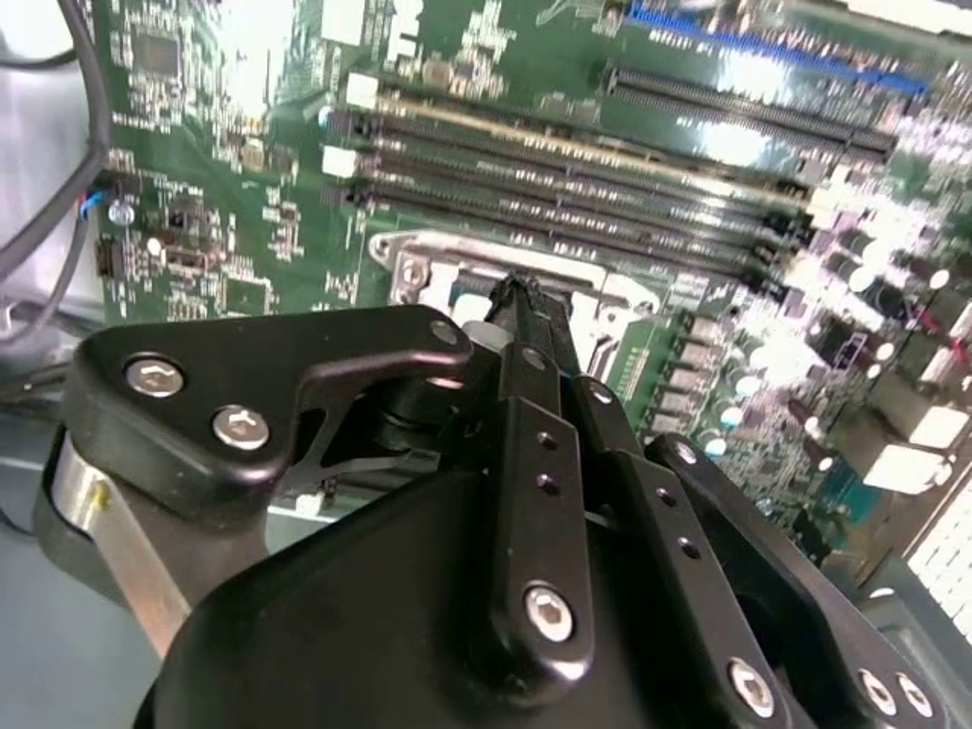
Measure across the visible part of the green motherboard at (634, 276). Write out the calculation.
Physical size ~ 29.9 cm
Edge pixels: (104, 276), (962, 276)
Apparent size = 962 - 104 = 858 px
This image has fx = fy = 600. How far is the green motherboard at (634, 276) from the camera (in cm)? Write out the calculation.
Distance = focal length * physical size / apparent size = 600 * 29.9 / 858 = 20.9 cm
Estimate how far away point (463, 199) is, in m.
0.197
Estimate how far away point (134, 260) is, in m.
0.211
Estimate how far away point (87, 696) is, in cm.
17.6
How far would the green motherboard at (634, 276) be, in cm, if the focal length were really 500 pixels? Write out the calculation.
Distance = focal length * physical size / apparent size = 500 * 29.9 / 858 = 17.4 cm
